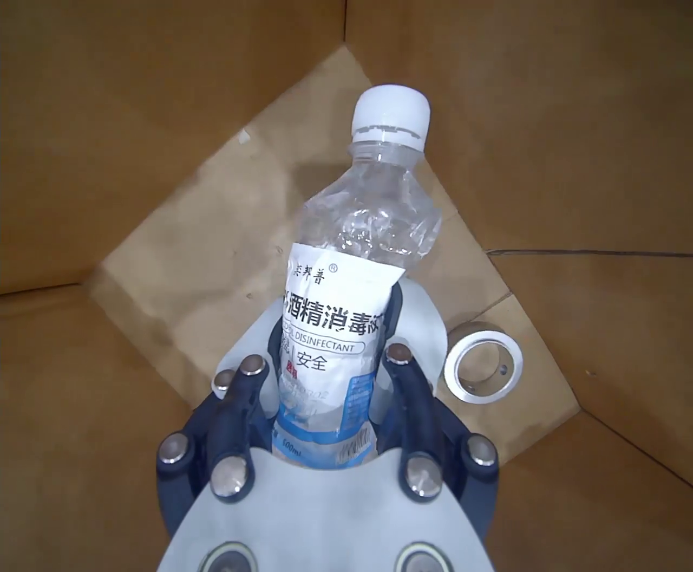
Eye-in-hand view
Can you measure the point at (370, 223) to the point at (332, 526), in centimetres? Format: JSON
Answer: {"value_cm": 8.6}
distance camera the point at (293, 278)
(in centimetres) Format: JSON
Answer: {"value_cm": 11.0}
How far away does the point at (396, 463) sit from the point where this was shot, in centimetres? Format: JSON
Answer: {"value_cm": 6.4}
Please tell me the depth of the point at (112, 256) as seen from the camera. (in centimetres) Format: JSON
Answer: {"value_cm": 17.2}
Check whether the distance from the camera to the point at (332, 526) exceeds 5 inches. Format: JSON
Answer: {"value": false}
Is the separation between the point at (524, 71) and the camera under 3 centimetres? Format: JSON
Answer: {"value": false}
